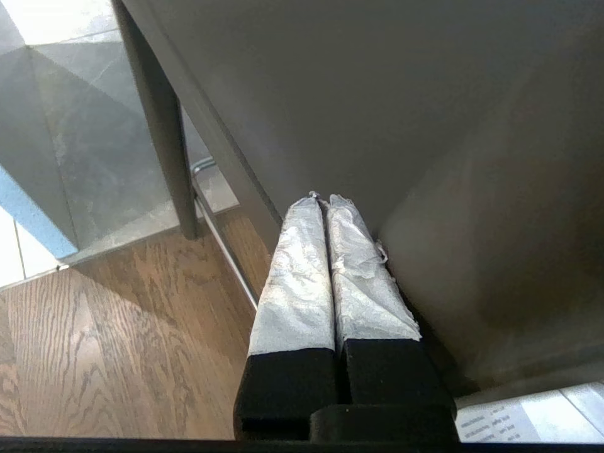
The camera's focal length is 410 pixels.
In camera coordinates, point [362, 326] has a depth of nine centimetres.
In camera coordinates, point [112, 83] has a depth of ninety-seven centimetres.
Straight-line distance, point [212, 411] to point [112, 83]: seventy-eight centimetres.
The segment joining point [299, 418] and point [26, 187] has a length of sixty-seven centimetres.
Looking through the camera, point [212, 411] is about sixty-seven centimetres away.
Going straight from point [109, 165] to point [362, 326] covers ninety centimetres.
